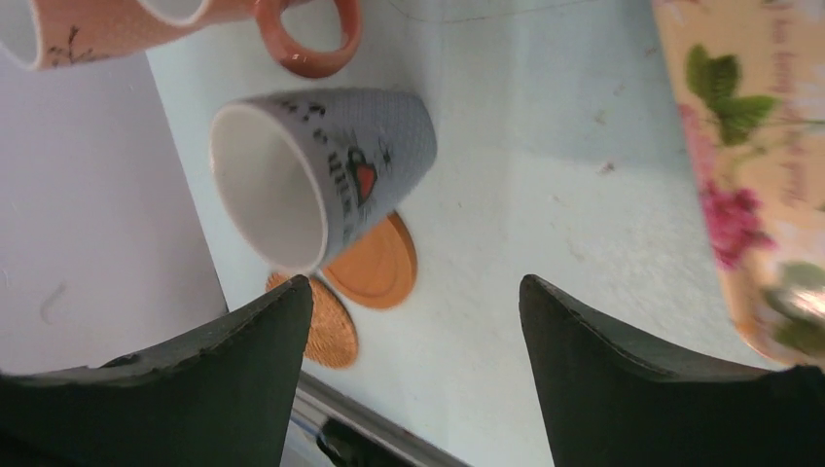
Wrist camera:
> Which side of the gripper, right or left, faces away from the large pink-orange mug @ [58, 33] in the camera image?
Right.
> If a tag for the gripper must sit beside it facing away from the large pink-orange mug @ [58, 33], should it go on the gripper's left or right side?
Right.
